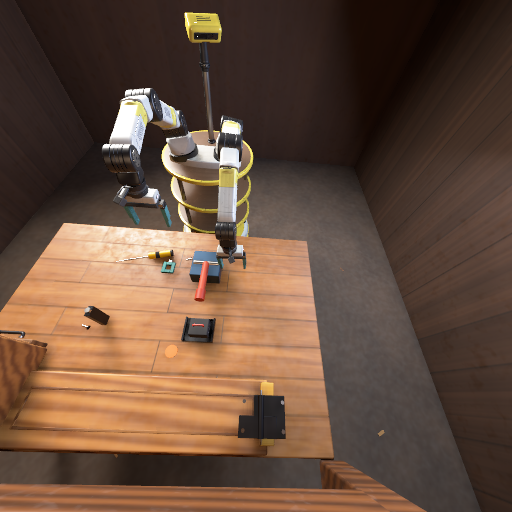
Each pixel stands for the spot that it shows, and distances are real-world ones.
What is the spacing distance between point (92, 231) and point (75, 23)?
7.315ft

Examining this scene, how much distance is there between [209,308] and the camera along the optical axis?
99.2cm

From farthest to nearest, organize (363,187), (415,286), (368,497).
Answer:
(363,187) > (415,286) > (368,497)

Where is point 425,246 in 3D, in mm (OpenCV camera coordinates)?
(1368, -77, 1707)

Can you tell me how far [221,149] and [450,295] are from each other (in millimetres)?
1765

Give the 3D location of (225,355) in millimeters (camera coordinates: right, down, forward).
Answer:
(-128, 418, 888)

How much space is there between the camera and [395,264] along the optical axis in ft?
6.67

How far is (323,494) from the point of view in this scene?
466 mm

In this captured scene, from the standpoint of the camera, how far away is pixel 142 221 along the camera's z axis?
2.16 m

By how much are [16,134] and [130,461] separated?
2.76 meters

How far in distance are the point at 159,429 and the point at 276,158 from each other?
301.9 centimetres

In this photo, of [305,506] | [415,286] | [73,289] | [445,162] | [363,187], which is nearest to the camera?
[305,506]

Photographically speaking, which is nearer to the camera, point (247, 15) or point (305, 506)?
point (305, 506)

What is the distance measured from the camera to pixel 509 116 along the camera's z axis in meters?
1.21

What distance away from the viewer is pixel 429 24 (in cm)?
182.8

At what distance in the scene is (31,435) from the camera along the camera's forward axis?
2.254 ft

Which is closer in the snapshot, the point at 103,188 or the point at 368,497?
the point at 368,497

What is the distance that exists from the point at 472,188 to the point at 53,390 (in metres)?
2.40

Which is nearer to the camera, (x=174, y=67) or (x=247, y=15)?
(x=247, y=15)

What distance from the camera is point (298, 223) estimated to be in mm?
2320

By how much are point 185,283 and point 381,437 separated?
61.88 inches

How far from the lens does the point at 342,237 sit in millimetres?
2259

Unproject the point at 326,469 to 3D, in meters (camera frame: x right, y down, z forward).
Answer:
(0.222, 0.672, 0.666)
